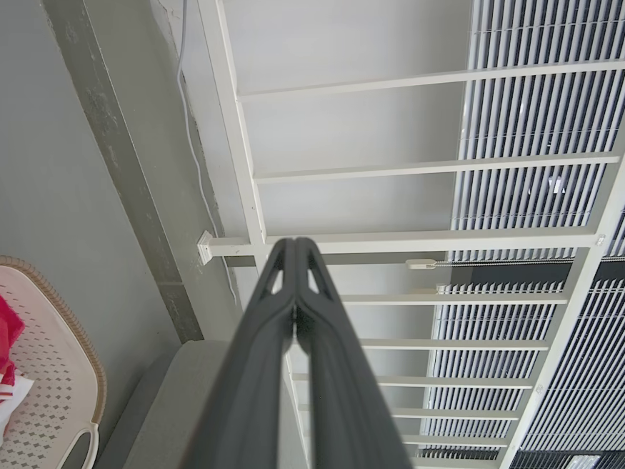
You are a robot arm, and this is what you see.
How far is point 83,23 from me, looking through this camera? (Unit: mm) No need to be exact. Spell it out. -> five hundred twenty-six millimetres
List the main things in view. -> basket, red and white cloth, white rail frame, slatted blinds, cable
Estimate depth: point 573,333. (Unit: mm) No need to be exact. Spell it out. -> one thousand one hundred thirty-one millimetres
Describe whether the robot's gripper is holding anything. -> The gripper's fingertips are together and nothing can be seen held between them.
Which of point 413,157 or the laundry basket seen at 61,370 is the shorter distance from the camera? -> the laundry basket seen at 61,370
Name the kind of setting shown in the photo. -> indoor room
